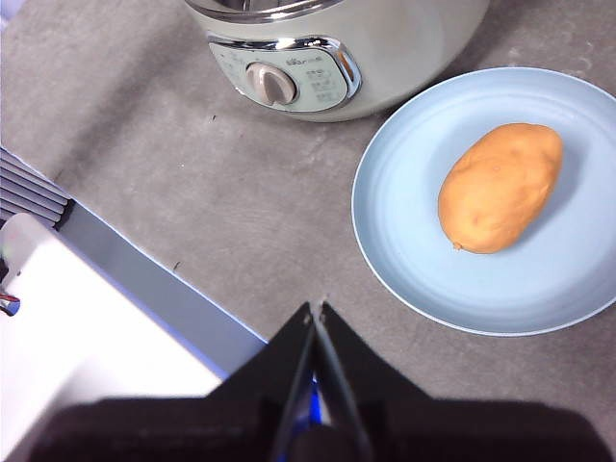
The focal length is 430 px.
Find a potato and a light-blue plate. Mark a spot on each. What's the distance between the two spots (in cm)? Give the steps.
Potato: pixel (499, 185), depth ~ 26.7 cm
Light-blue plate: pixel (552, 279), depth ~ 28.8 cm
Gap across the image ~ 7.5 cm
Depth gap = 28.8 - 26.7 = 2.1 cm
Total distance = sqrt(gap across the image**2 + depth gap**2) = sqrt(7.5**2 + 2.1**2) = 7.8 cm
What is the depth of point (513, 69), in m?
0.327
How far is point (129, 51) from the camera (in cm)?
54.2
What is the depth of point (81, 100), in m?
0.542
